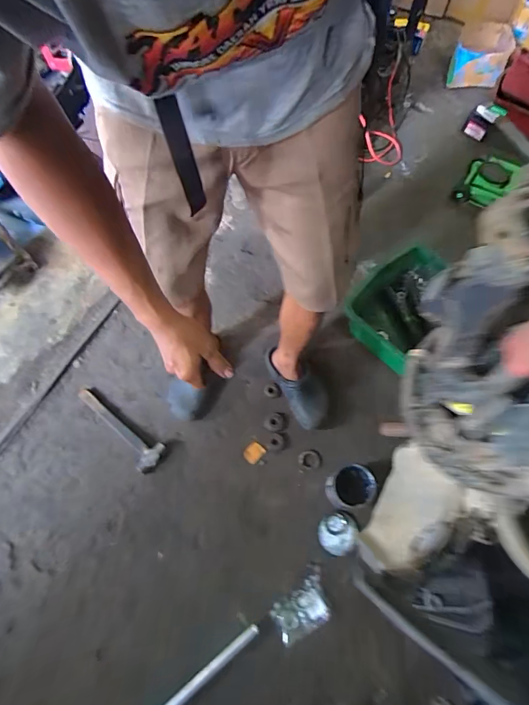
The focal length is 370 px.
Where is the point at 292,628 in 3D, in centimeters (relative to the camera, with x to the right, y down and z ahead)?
(6.2, 61.7, 80.6)

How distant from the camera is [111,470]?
3.121 feet

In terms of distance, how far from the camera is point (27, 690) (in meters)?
0.754

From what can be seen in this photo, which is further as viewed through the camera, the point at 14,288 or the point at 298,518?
the point at 14,288

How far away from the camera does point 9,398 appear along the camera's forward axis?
3.420ft

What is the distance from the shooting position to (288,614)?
0.815 meters

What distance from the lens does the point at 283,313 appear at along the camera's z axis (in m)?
0.796

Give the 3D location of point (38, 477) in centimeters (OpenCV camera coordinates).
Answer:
(-57.4, 32.0, 94.3)

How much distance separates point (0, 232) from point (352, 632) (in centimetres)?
150.5

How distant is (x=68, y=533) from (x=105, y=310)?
2.073 ft

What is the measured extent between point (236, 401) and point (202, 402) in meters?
0.106

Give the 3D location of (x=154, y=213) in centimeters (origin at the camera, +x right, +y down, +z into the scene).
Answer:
(-15.8, -20.1, 53.6)

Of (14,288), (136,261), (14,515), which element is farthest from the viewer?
(14,288)

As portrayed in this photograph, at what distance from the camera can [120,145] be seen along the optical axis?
1.571 feet

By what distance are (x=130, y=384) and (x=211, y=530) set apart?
18.19 inches

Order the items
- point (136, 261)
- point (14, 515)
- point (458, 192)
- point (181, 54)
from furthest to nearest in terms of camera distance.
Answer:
point (458, 192) → point (14, 515) → point (136, 261) → point (181, 54)

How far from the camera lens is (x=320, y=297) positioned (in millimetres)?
641

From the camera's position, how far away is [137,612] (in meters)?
0.818

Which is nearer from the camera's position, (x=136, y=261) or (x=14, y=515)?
(x=136, y=261)

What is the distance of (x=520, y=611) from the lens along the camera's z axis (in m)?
0.410

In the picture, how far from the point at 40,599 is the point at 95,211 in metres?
0.939

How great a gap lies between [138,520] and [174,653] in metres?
0.286

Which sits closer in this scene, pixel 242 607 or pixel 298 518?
pixel 242 607
